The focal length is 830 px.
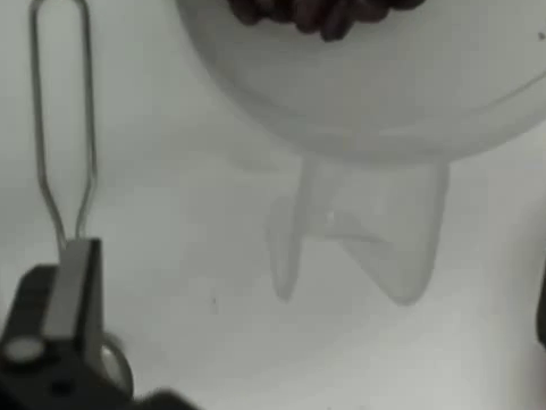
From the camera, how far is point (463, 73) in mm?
239

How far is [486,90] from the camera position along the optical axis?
0.793 feet

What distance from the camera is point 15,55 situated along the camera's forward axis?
221mm

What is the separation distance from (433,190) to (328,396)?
7.7 cm

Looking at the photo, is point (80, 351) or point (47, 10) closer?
point (80, 351)

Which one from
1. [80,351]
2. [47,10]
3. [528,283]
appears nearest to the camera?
[80,351]

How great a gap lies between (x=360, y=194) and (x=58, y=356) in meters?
0.15

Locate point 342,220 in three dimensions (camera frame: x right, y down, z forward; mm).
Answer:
(20, 5, 253)

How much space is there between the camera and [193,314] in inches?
10.25

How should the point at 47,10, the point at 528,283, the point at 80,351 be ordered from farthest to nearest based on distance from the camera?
the point at 528,283 > the point at 47,10 > the point at 80,351

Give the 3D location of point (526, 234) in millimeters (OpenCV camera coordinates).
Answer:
(74, 9, 262)

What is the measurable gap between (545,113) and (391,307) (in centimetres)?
7.3

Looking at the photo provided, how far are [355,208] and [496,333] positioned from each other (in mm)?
65

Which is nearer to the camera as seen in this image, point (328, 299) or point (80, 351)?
point (80, 351)

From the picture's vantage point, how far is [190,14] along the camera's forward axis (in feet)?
0.73

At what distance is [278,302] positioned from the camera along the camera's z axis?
262 millimetres

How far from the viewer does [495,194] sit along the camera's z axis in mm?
255

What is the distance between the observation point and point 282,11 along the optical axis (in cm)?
20.0

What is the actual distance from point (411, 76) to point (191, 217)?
0.244ft

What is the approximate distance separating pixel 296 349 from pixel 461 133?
84 mm

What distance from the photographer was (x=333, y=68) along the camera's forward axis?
0.766ft

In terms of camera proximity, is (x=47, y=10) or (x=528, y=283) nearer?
(x=47, y=10)

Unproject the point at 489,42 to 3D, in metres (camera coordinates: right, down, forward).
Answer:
(0.058, -0.045, 0.236)
